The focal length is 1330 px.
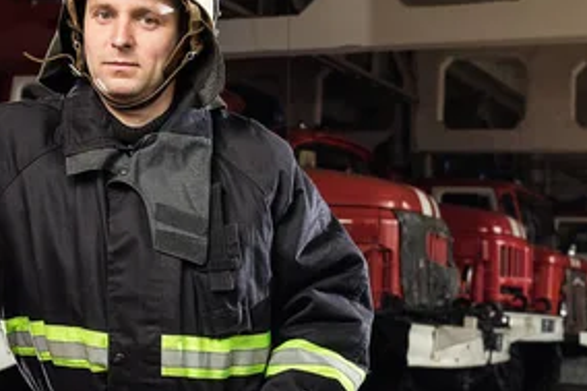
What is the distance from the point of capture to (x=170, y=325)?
2.05 meters

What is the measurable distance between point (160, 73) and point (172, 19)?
9 centimetres

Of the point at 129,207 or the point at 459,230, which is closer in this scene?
the point at 129,207

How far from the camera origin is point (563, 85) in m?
13.4

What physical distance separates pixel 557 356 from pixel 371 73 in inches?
146

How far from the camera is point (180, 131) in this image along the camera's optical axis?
2.16 m

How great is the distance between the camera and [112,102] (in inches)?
84.5

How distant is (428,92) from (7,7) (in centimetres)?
783

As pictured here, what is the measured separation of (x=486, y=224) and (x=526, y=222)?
1.96 metres

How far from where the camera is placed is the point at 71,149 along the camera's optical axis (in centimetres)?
211

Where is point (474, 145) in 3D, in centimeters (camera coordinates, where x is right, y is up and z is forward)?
(185, 51, 1386)

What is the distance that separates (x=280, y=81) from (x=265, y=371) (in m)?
10.9

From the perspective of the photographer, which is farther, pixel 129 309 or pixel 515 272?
pixel 515 272

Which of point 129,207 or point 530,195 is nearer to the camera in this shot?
point 129,207

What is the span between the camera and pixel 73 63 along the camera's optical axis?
2.25 metres

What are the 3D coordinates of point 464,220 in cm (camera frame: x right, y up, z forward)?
(150, -22, 1191)

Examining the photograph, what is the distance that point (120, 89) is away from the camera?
210 cm

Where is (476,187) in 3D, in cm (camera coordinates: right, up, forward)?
(174, 8, 1284)

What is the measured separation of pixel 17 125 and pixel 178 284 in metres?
0.40

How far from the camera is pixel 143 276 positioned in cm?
206

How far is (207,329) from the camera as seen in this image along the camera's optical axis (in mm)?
2085
